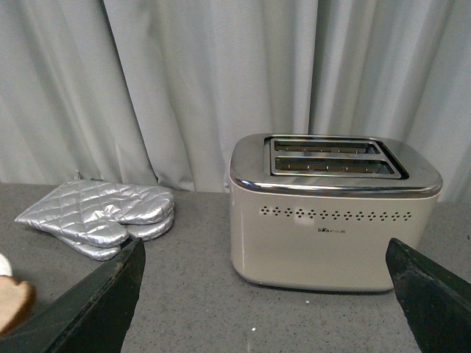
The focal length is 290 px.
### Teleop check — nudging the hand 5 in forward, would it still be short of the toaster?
yes

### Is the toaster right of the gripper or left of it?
Right, that's it.

